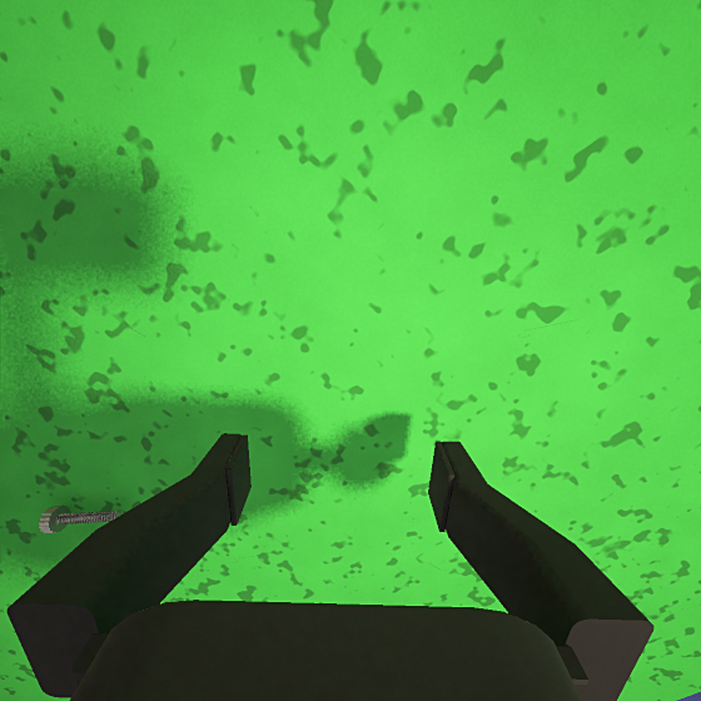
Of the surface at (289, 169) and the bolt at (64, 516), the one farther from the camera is the bolt at (64, 516).
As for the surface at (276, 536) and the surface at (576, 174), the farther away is the surface at (276, 536).
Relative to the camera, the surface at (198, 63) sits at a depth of 0.102m.
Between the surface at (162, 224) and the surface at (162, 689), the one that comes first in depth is the surface at (162, 689).
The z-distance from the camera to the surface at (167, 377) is 0.142m.
